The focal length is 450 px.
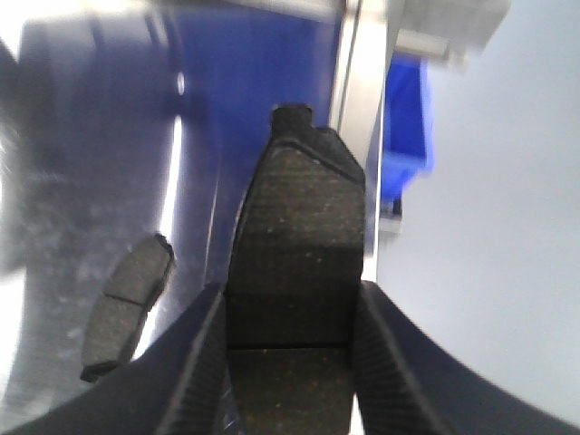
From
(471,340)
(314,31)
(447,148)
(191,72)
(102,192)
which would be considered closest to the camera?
(102,192)

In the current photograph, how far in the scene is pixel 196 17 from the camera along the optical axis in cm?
51.0

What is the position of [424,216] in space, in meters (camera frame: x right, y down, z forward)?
(0.405, 0.039, 1.352)

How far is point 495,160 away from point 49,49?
4.532ft

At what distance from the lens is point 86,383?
30.6 centimetres

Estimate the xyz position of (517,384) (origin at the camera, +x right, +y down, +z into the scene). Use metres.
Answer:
(0.568, 0.456, 1.131)

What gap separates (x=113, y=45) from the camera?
18.91 inches

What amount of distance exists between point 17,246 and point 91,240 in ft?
0.184

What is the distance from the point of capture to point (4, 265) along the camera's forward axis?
34.8 centimetres

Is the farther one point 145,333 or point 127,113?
point 127,113

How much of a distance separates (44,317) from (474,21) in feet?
1.781

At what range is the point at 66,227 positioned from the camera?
0.366m

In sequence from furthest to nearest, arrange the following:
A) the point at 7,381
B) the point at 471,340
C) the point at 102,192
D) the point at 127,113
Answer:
the point at 471,340 > the point at 127,113 > the point at 102,192 > the point at 7,381

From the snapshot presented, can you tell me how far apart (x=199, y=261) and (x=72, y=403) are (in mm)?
291

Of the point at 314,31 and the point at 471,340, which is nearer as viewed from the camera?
the point at 314,31

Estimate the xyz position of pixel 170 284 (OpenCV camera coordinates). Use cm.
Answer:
(-9.1, 6.2, 34.4)

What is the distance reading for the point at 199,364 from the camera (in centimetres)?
8.2

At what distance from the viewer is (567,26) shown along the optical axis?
73.78 inches

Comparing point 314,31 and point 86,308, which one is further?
point 314,31

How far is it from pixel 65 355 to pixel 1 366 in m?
0.043

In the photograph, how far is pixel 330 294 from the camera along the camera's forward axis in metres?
0.121

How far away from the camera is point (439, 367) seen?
7.7 centimetres

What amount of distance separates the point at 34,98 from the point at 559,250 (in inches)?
54.92
